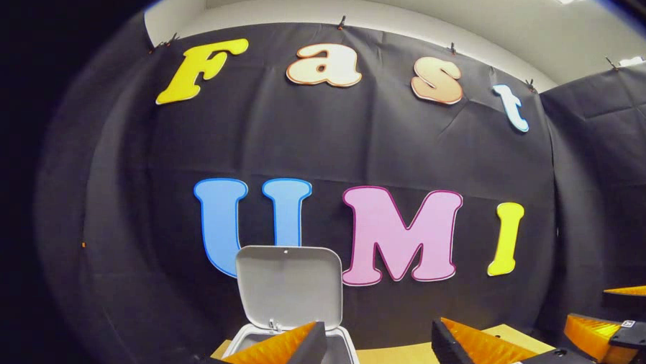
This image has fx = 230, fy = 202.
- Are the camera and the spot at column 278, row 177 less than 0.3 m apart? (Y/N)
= N
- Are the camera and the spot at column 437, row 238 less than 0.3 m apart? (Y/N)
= N
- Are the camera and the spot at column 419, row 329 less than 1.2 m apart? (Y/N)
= Y
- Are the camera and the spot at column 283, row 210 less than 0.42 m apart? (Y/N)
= N
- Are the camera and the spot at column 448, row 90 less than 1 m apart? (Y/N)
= Y
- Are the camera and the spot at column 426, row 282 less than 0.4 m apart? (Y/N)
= N
